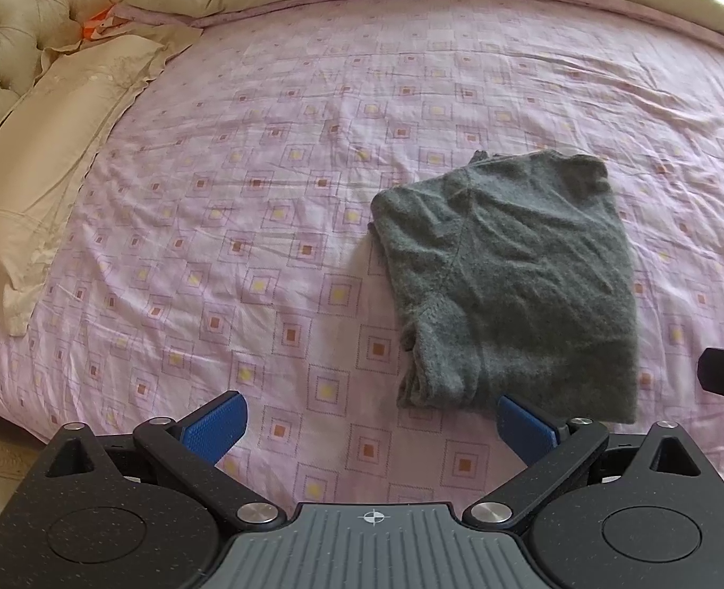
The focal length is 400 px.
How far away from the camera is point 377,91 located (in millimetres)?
504

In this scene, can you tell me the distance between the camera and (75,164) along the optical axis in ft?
1.89

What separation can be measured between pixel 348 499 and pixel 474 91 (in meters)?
0.51

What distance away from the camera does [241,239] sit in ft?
1.41

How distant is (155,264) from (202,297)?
0.319 ft

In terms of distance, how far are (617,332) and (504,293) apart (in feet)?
0.33

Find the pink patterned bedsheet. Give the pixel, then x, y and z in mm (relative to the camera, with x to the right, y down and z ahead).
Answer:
(282,205), at (-90, -100, 437)

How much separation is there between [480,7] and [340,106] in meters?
0.41

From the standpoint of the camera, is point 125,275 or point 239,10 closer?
point 125,275

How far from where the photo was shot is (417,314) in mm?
301

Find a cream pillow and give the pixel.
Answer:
(42, 162)

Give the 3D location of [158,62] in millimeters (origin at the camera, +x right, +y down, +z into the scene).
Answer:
(-466, -530, 702)

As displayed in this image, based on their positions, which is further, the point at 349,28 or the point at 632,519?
the point at 349,28

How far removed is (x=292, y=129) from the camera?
49.4 cm

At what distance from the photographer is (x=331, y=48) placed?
1.920ft

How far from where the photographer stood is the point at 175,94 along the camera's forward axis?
2.029ft

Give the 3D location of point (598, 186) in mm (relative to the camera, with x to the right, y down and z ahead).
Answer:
(235, -109, 334)

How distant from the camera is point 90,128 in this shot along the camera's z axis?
602 mm

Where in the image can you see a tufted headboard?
(0, 40)

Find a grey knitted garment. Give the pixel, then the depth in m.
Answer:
(511,280), 0.305 m

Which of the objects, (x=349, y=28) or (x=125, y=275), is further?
(x=349, y=28)
